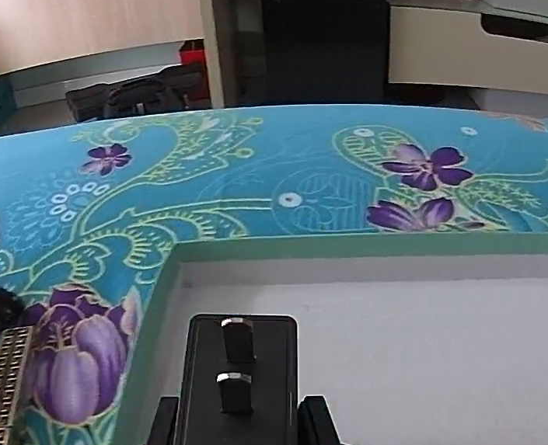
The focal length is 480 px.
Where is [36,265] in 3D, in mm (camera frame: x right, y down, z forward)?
(-152, 25, 279)

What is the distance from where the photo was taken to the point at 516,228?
0.284 meters

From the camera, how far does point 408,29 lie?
1.179m

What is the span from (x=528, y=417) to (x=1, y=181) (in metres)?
0.418

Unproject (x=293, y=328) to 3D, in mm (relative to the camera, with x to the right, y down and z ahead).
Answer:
(5, 25, 111)

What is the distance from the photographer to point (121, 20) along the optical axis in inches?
51.65

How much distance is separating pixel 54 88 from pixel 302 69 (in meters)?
0.953

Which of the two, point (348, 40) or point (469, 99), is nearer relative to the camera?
point (348, 40)

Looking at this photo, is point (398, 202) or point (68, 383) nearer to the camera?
point (68, 383)

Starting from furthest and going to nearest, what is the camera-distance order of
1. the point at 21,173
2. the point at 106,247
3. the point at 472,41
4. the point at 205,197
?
the point at 472,41
the point at 21,173
the point at 205,197
the point at 106,247

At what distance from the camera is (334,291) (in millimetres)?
247

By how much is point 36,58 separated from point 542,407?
1.612 meters

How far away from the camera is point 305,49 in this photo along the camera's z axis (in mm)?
1214

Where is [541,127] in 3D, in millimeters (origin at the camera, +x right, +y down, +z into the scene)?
(242, -93, 380)

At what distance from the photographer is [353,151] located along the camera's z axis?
1.160 ft

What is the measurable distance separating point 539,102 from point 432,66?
0.405 m

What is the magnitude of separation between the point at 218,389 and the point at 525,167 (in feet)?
1.065

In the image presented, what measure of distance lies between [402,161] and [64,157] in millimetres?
273

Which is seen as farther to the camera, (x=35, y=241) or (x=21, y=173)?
(x=21, y=173)

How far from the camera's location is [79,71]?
1562 millimetres

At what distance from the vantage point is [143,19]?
1.313 metres

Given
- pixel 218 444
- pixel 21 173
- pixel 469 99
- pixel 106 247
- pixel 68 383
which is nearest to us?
pixel 218 444

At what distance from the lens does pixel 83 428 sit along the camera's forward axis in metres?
0.191
